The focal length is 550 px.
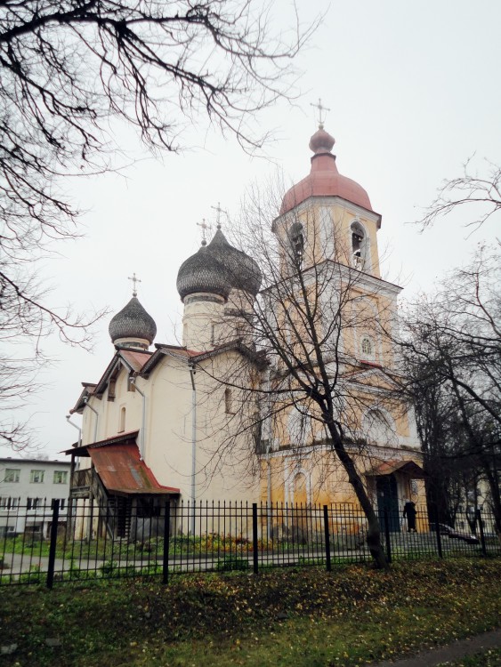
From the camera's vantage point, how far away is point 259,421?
11219 mm

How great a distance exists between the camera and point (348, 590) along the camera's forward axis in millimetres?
9703

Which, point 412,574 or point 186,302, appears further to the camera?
point 186,302

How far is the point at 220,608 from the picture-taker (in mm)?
8109

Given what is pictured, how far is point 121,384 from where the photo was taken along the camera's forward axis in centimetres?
2539

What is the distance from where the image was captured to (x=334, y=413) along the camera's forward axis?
41.7 ft

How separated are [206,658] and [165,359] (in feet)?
51.6

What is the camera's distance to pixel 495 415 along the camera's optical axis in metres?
10.8

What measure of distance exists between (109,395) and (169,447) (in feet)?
21.2

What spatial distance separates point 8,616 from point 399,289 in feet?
60.2

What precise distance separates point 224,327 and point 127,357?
12042 mm

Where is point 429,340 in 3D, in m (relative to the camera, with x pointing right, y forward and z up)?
(3.47, 10.74, -0.13)

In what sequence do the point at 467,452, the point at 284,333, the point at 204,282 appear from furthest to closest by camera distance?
the point at 204,282, the point at 284,333, the point at 467,452

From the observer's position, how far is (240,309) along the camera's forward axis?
11.9 meters

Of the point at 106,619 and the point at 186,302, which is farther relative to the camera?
the point at 186,302

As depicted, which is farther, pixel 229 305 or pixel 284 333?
pixel 229 305

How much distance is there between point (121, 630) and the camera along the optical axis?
7.01 metres

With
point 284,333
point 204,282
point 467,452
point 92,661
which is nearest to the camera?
point 92,661

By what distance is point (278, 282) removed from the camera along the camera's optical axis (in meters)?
11.9

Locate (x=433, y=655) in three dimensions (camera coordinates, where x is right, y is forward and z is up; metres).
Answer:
(2.36, 7.14, -4.15)

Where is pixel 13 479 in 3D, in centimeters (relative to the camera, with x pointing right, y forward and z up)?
(-1822, 4266, -1127)

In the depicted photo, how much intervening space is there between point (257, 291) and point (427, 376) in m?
4.01

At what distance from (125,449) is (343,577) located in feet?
44.1
